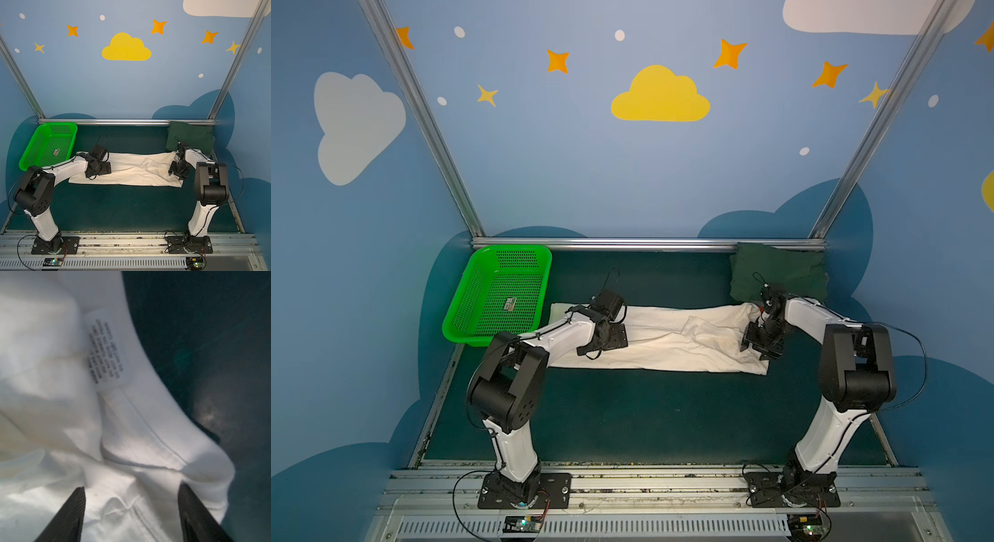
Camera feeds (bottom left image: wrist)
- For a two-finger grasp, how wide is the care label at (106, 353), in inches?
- 0.6 inches
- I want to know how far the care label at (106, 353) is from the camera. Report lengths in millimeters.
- 68 millimeters
